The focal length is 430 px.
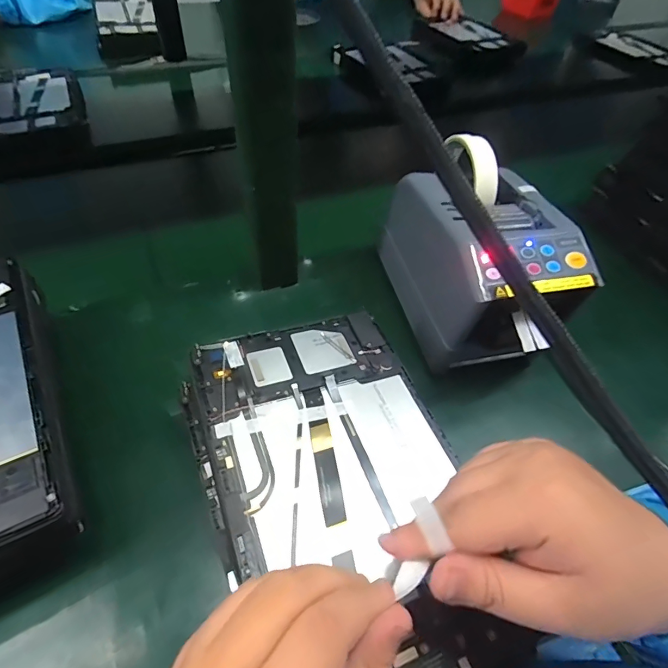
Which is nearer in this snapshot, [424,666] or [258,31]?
[424,666]

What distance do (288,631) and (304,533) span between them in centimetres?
10.4

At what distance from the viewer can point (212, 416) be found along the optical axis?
277 millimetres

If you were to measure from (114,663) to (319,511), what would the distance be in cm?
15.8

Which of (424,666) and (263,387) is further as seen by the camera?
(263,387)

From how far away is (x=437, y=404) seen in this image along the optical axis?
1.296ft

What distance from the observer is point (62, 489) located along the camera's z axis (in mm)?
258

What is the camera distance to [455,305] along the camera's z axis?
13.39 inches

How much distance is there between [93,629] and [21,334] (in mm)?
207

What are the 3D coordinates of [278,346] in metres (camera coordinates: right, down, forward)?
(-0.042, 0.009, 0.325)

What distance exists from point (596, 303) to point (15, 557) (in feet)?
1.872

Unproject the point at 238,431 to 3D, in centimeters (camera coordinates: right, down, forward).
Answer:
(-6.1, 6.2, 27.4)

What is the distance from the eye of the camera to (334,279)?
484mm

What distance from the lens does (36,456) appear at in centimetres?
26.2

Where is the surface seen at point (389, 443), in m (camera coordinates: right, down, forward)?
(0.036, 0.071, 0.280)

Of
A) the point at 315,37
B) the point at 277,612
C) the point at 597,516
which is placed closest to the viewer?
the point at 277,612

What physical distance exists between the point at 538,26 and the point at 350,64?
2.048 ft

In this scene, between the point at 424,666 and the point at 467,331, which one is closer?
the point at 424,666

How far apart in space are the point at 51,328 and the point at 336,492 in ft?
0.972

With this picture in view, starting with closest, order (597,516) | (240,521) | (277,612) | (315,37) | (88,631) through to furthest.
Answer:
(277,612) → (597,516) → (240,521) → (88,631) → (315,37)

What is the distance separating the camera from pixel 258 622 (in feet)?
0.459

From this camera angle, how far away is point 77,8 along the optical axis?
0.988 m

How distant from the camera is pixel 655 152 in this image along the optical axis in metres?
0.488
